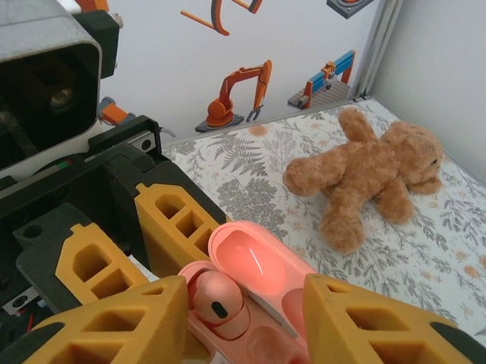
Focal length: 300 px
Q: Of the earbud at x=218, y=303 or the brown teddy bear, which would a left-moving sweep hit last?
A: the earbud
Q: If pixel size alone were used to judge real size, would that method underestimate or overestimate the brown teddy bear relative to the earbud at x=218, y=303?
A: underestimate
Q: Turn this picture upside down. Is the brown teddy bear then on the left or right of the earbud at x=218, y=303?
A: left
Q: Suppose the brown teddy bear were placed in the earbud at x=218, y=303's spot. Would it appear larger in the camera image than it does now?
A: yes
